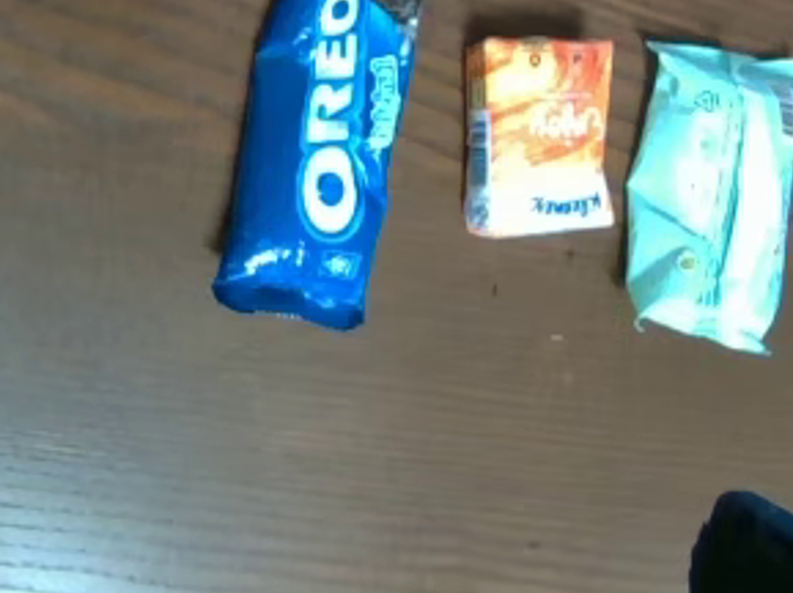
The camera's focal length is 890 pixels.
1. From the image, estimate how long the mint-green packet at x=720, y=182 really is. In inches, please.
I'd put the mint-green packet at x=720, y=182 at 4.7 in.
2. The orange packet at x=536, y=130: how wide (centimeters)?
It's about 5.2 cm across.
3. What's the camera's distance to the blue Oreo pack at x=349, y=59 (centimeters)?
Depth: 30.7 cm.
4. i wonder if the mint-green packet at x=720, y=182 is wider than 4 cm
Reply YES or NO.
YES
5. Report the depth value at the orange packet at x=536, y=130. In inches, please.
The camera is 13.0 in from the orange packet at x=536, y=130.
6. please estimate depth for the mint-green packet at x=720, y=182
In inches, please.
Maybe 14.1 in.
